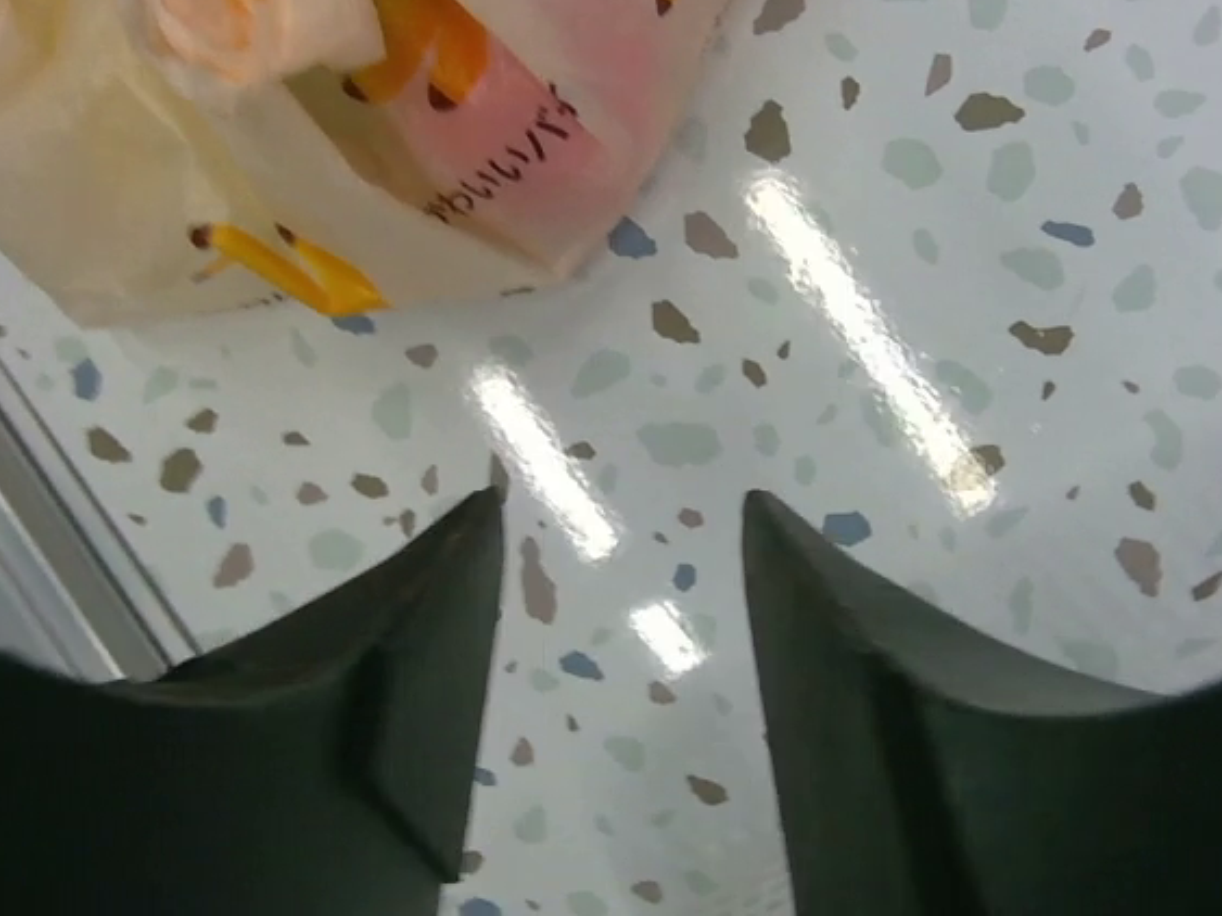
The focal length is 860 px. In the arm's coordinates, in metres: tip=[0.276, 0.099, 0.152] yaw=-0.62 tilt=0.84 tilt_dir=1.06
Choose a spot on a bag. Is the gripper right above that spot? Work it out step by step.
Bag: pixel (137, 124)
Spot straight below the gripper: (678, 441)
Error right in the picture: about -0.124 m
Error up in the picture: about 0.084 m
Picture right, in the arm's axes = (cos(yaw), sin(yaw)) = (cos(-0.62), sin(-0.62)) = (0.814, -0.581)
Picture up, in the arm's axes = (-sin(yaw), cos(yaw)) = (0.581, 0.814)
Move = error right * picture right + error up * picture up = -0.124 * (0.814, -0.581) + 0.084 * (0.581, 0.814) = (-0.052, 0.140) m
Target = tip + move = (0.276, 0.099) + (-0.052, 0.140) = (0.224, 0.239) m
Length of the move = sqrt((-0.052)^2 + 0.140^2) = 0.149 m
Lined up (within 0.02 m)? 0.149 >= 0.02, so no
